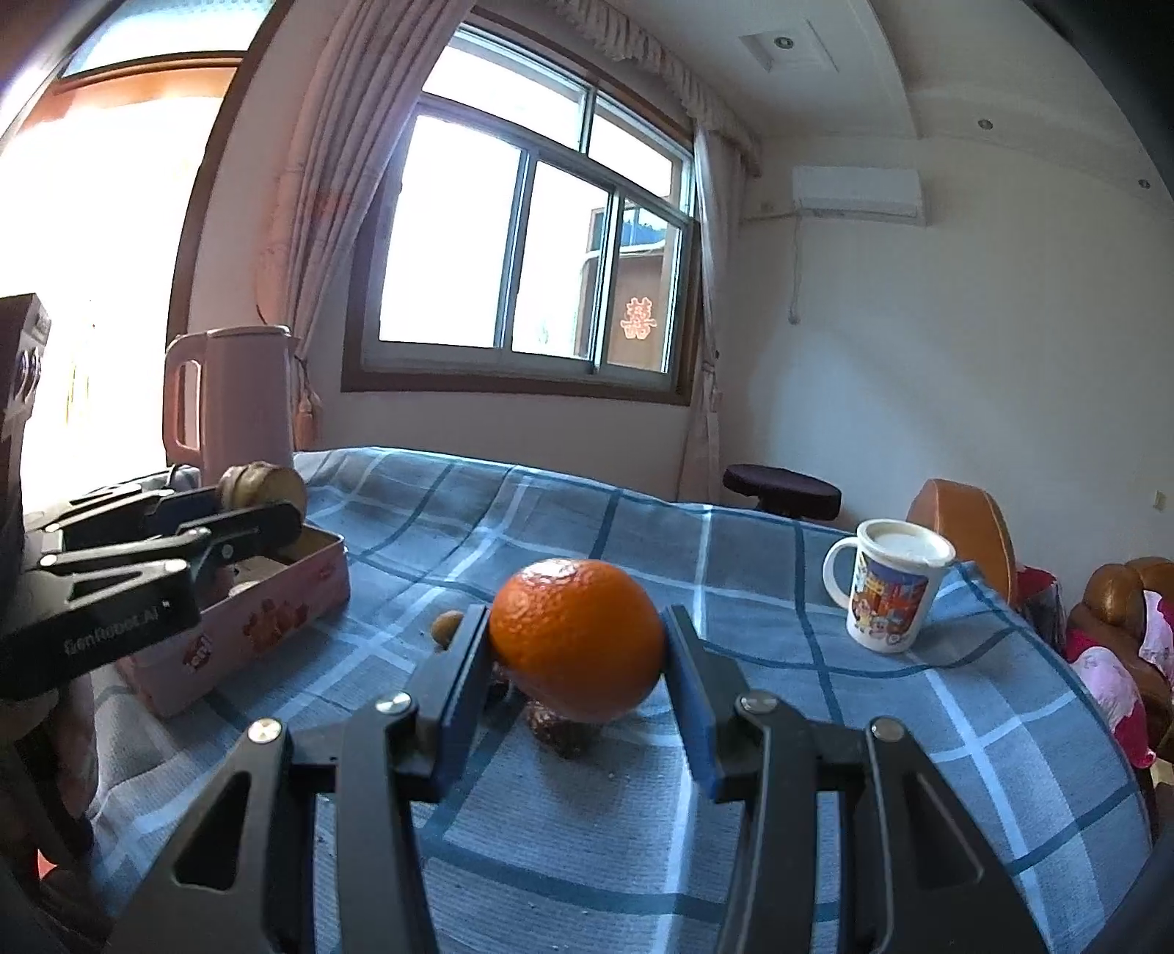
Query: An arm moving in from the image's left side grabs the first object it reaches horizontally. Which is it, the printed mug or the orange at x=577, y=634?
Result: The orange
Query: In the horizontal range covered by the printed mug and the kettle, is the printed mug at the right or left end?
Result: Right
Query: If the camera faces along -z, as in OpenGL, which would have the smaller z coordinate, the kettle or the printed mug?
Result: The kettle
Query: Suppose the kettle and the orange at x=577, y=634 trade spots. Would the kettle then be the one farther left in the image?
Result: No
